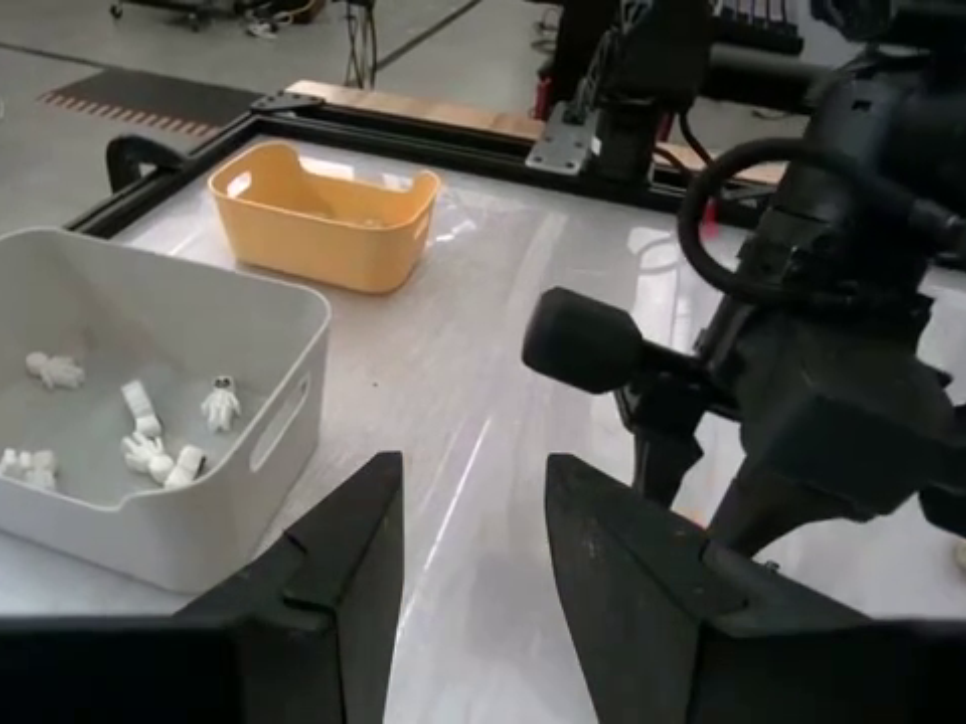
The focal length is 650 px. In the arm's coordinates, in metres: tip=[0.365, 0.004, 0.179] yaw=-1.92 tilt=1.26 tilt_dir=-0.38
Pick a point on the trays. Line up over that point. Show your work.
Trays: at (242, 483)
Spot straight below the gripper: below the image
Gap right in the image ≈ -0.072 m
Gap up in the image ≈ 0.104 m
Image right, in the arm's axes = (cos(yaw), sin(yaw)) = (cos(-1.92), sin(-1.92)) = (-0.342, -0.940)
Image up, in the arm's axes = (-sin(yaw), cos(yaw)) = (0.940, -0.342)
Move = gap right · image right + gap up · image up = -0.072 · (-0.342, -0.940) + 0.104 · (0.940, -0.342) = (0.122, 0.032) m
New position = tip + move = (0.365, 0.004) + (0.122, 0.032) = (0.487, 0.036) m
Distance to move = √(0.122² + 0.032²) = 0.126 m
Lined up already (within 0.02 m)? 0.126 ≥ 0.02, so no
